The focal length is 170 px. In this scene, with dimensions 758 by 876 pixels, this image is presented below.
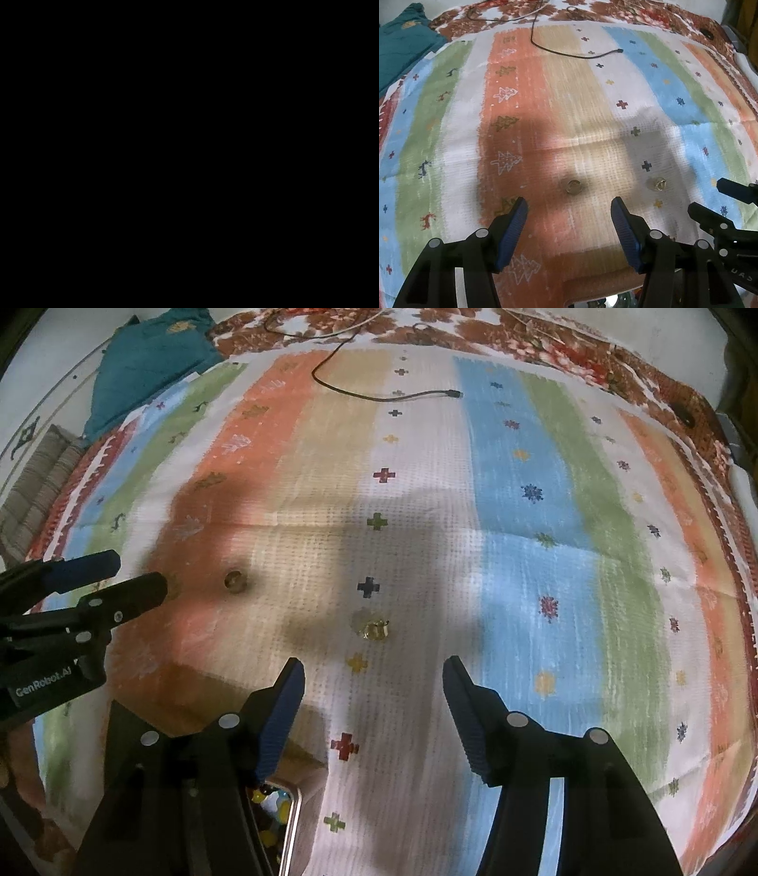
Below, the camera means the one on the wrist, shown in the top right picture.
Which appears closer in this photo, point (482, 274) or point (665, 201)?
point (482, 274)

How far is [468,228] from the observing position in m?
0.17

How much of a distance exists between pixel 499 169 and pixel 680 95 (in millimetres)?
374

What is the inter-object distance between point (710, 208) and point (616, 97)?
0.826ft

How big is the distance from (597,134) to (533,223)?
0.489 ft

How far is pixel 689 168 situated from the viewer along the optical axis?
0.23 m

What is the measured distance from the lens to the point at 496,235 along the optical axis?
0.07 metres

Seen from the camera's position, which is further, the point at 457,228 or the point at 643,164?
the point at 643,164

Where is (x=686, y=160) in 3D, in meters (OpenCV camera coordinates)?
(0.193, 0.010, 0.235)

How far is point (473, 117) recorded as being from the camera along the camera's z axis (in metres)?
0.25

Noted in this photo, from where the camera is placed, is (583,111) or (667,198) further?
(583,111)

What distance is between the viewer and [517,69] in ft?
0.99

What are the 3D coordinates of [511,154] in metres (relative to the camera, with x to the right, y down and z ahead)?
(-0.077, 0.000, 0.225)

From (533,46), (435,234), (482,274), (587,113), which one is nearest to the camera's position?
(482,274)

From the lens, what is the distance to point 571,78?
0.978ft

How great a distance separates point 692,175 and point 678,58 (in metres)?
0.40

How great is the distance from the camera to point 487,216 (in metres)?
0.18

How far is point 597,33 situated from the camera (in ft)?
1.29

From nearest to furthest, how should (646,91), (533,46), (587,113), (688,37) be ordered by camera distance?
(587,113) < (646,91) < (533,46) < (688,37)

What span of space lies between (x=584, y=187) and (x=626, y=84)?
0.22 m

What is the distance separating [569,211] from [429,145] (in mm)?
249

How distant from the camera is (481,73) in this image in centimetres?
29.6

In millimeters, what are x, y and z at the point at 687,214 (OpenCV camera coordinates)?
(174, 88, 198)
